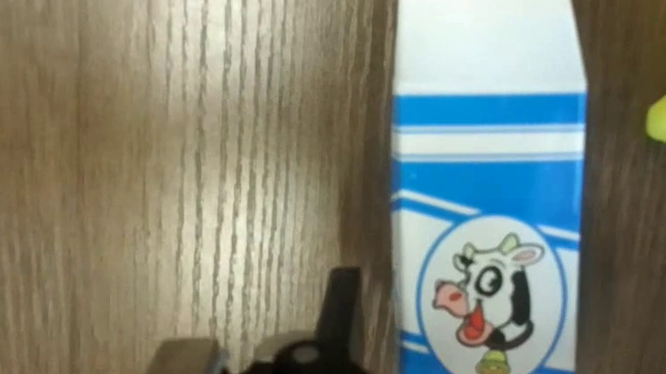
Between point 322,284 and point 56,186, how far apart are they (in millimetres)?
80

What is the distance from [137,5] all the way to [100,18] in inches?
0.41

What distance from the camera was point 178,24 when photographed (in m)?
0.185

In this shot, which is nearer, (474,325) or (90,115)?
(474,325)

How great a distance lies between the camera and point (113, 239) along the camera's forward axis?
198 mm

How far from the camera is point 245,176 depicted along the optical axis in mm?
189

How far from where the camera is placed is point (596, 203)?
0.578ft

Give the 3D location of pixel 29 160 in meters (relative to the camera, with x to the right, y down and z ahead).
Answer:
(-0.084, -0.007, 0.197)

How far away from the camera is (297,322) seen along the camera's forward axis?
0.640 ft

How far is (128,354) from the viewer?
0.670 ft

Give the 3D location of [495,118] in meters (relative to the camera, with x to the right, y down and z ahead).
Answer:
(0.033, -0.014, 0.129)

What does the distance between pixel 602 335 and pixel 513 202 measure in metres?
0.080

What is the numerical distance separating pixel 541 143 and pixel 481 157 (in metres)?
0.012

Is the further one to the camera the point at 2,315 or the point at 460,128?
the point at 2,315

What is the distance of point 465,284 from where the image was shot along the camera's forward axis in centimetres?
13.3

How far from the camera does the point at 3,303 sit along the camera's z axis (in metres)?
0.207

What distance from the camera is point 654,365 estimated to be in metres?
0.182

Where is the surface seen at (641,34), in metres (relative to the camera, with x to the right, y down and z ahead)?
(0.082, -0.041, 0.166)

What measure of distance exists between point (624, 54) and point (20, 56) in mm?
163

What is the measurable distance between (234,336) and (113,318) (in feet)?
0.119

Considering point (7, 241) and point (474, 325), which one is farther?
point (7, 241)
